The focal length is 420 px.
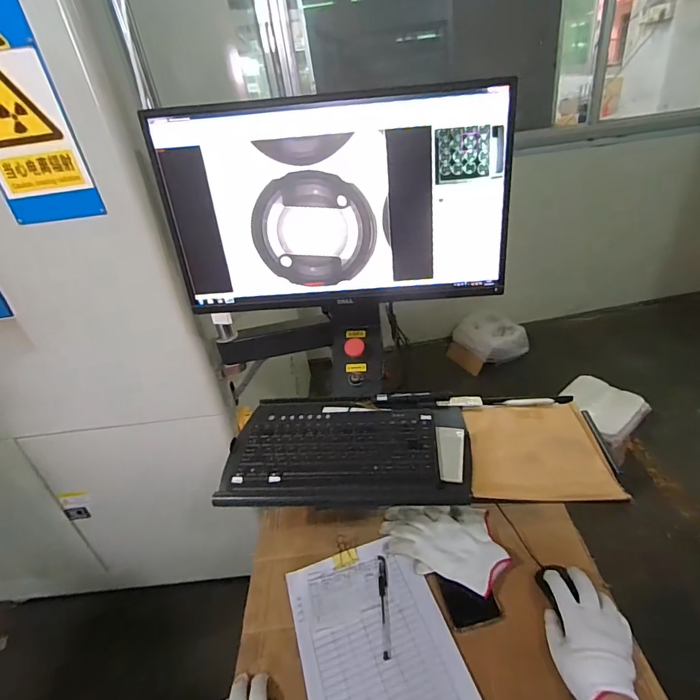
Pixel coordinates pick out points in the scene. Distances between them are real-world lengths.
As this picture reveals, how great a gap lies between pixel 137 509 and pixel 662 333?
2.363m

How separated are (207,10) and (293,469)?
136.4 centimetres

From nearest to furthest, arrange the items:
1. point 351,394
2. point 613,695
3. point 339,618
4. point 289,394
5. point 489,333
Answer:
point 613,695, point 339,618, point 351,394, point 289,394, point 489,333

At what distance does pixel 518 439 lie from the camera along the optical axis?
68.6 cm

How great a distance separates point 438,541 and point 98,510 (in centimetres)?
97.5

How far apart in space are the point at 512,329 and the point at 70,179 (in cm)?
186.7

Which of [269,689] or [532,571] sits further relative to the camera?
[532,571]

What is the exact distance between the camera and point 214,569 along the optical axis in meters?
1.398

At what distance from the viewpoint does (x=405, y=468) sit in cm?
64.0

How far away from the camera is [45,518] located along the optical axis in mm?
1506

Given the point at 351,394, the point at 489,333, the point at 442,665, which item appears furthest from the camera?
the point at 489,333

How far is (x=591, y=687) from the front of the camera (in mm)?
512

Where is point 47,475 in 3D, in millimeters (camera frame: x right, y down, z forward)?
(-732, 301, 1071)

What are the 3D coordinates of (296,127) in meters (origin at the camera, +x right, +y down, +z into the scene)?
(-0.080, -0.336, 0.628)

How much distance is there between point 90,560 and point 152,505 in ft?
0.723

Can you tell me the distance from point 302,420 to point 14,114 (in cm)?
65.7

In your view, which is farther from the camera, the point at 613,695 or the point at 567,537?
the point at 567,537

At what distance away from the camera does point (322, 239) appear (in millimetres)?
689

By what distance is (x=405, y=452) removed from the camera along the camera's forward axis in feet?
2.158

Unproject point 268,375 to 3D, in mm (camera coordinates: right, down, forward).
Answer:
(-310, 92, 1639)

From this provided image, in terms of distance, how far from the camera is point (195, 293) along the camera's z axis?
748mm

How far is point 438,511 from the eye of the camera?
0.751 m
